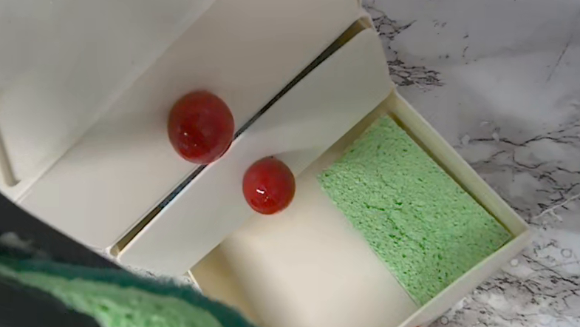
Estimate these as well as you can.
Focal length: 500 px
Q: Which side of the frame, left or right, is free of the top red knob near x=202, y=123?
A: right
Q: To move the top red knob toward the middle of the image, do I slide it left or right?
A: right
